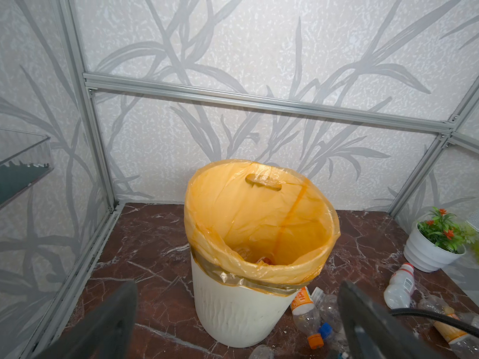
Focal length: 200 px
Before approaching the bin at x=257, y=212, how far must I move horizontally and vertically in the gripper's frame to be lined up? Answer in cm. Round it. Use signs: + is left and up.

[-5, -23]

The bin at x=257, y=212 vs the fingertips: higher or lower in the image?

higher

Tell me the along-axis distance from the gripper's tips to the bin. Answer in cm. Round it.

37

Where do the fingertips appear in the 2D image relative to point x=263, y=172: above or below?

below

